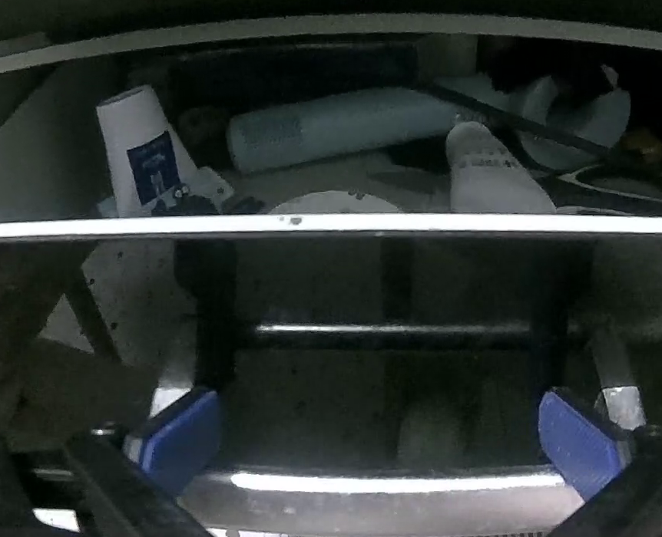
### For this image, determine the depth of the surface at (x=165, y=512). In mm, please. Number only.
70

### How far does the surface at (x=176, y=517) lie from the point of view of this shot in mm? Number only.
69

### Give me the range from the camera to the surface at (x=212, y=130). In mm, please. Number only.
333

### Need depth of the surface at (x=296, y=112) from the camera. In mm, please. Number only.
318

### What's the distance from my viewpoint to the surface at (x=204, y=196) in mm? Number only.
291

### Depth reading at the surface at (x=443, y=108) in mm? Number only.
310

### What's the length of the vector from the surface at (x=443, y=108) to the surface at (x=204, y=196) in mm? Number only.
140

